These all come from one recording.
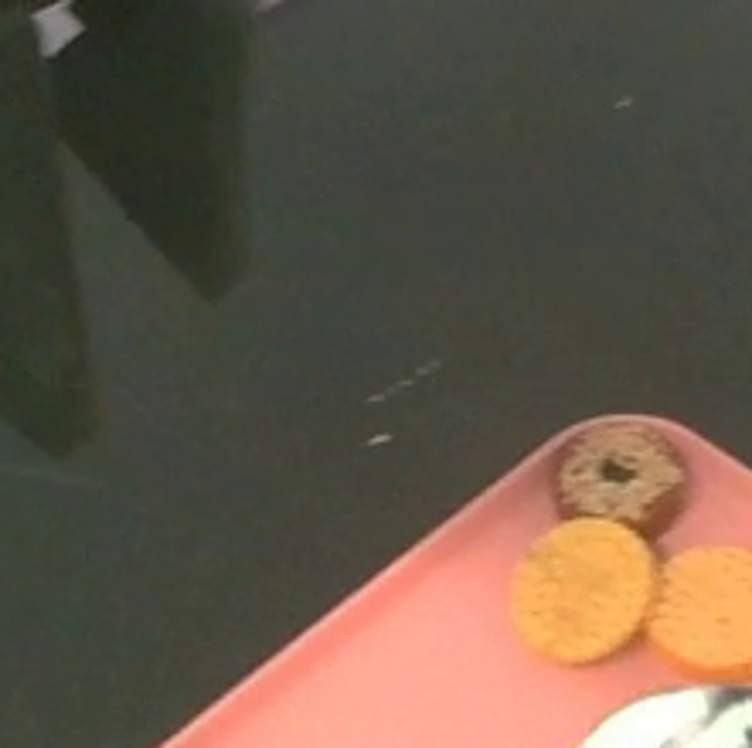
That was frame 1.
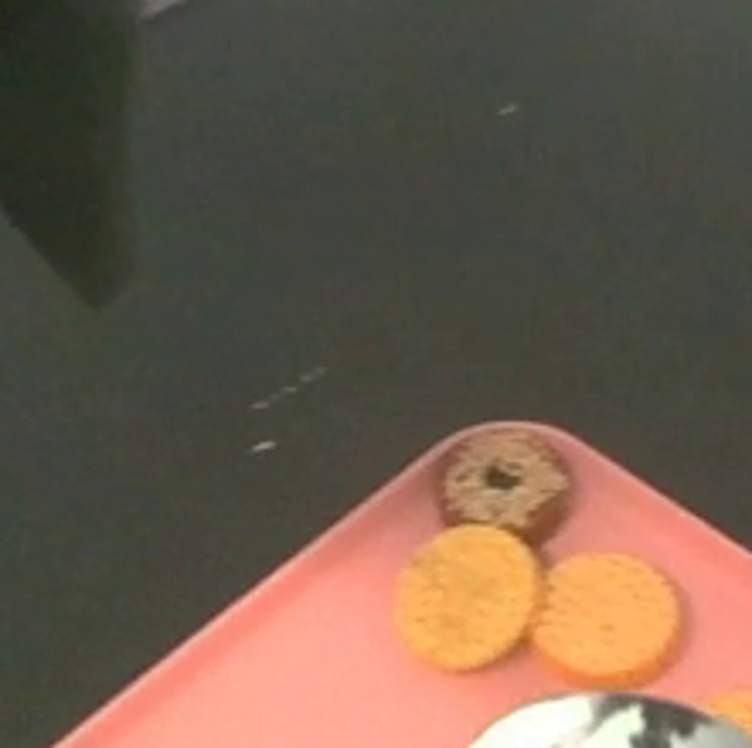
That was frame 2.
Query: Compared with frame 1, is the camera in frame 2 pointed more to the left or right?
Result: right
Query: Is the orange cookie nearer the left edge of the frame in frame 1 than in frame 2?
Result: no
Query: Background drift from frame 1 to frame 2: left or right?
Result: left
